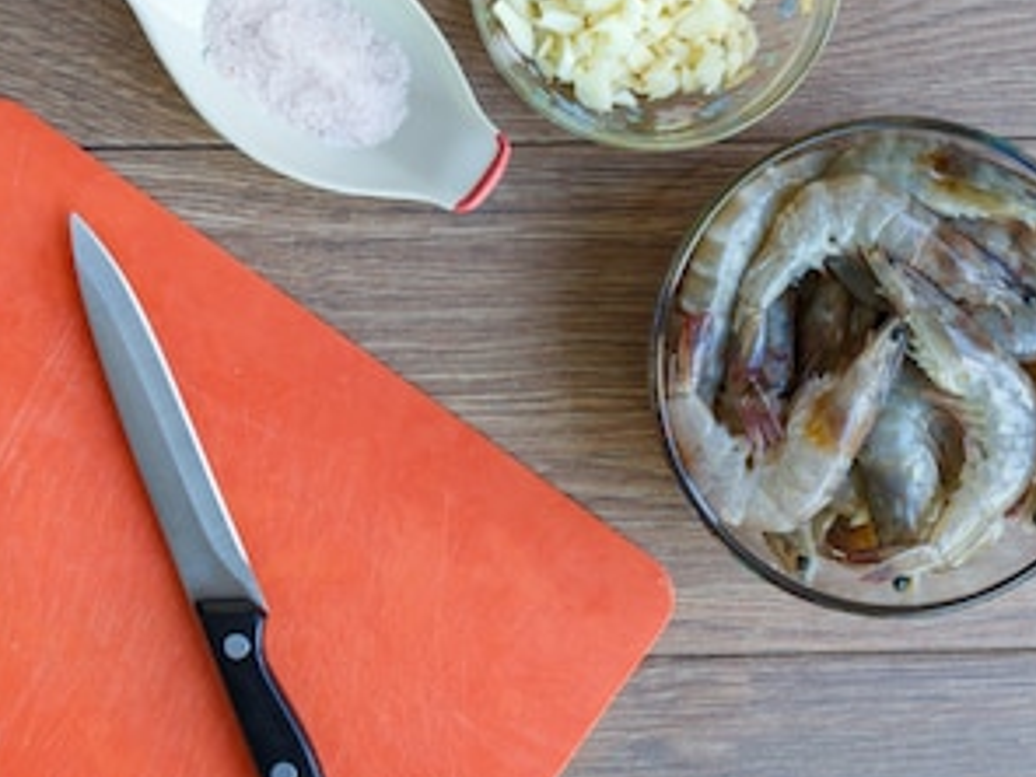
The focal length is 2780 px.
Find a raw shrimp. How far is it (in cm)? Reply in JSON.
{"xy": [981, 421], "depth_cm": 76.2}
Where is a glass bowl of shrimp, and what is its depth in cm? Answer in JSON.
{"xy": [897, 365], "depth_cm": 76.6}
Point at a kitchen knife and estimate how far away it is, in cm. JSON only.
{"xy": [218, 589], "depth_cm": 80.6}
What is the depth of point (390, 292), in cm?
81.2
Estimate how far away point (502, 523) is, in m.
0.814
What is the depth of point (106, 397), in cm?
81.3
